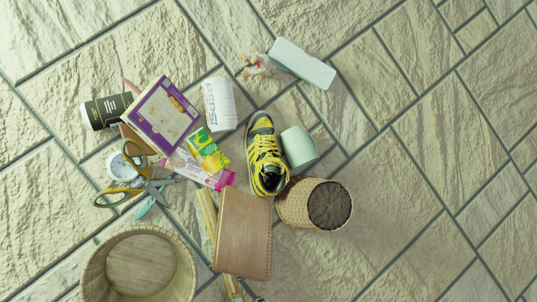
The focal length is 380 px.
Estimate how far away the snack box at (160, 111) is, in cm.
93.0
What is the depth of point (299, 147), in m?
1.021
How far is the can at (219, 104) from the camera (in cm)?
99.6
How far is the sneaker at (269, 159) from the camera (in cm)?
100.4
